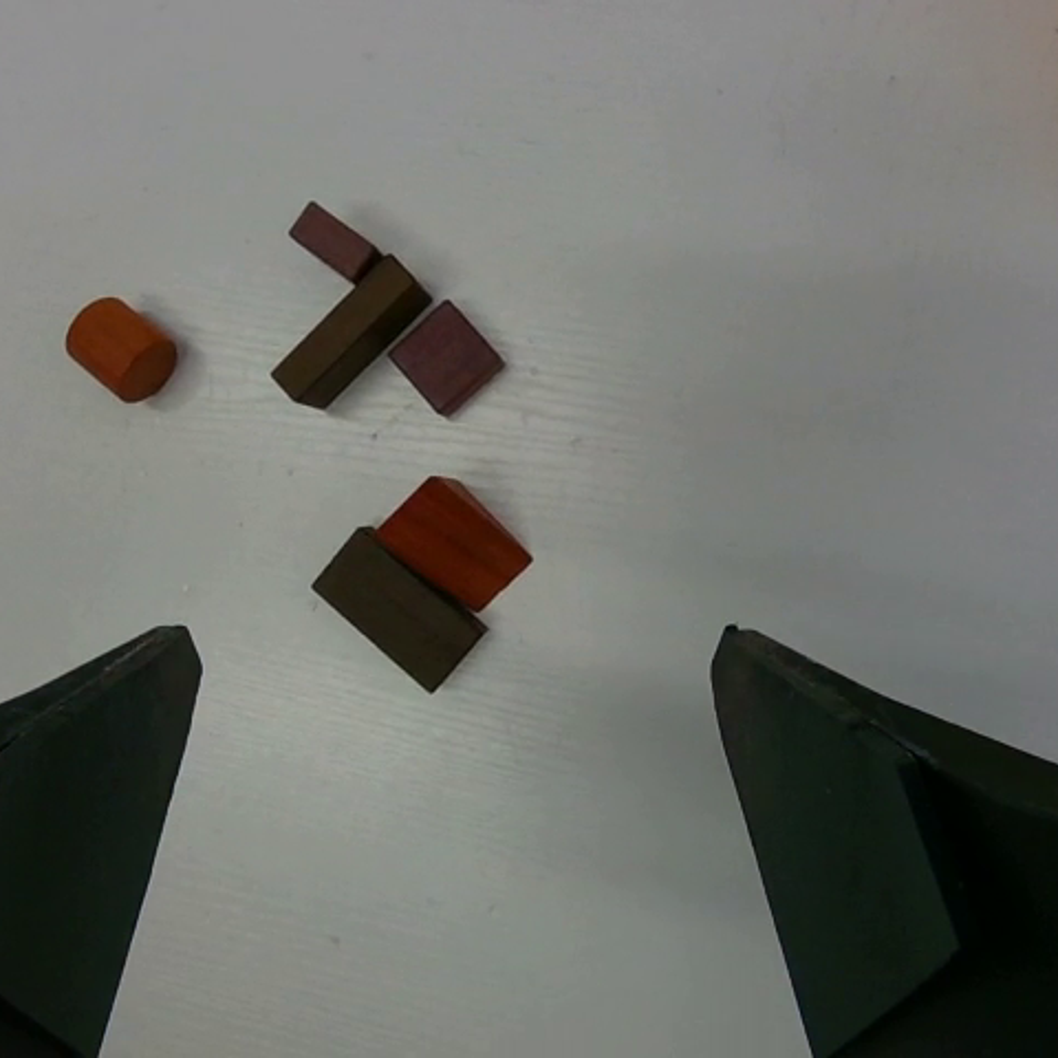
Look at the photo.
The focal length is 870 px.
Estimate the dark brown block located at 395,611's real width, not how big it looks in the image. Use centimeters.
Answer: Looks like 2.9 cm.
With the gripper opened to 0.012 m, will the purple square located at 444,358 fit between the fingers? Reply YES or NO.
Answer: NO.
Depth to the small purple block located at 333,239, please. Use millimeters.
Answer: 296 mm from the camera.
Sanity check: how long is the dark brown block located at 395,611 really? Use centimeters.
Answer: Approximately 5.9 cm.
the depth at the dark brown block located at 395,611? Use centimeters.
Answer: Somewhere near 31.1 cm.
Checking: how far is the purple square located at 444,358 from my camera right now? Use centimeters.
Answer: It's roughly 30.6 cm from the lens.
